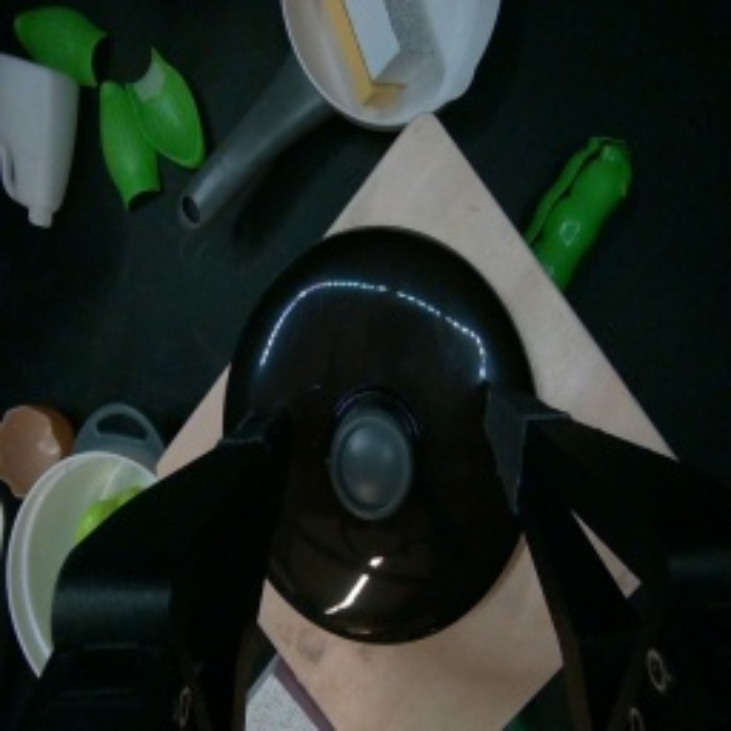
Quick one: depth of the pot lid located at 372,472? Answer: Close to 13.7 cm.
Depth comparison between the point at 301,652 and the white pan located at 449,72: which is farther? Answer: I'd go with the white pan located at 449,72.
So how far away from us is the point at 121,452 in this picture? Answer: Maybe 23.7 cm.
Measure how far the white pan located at 449,72 and the point at 301,652 are from each other. Answer: ~23.0 cm
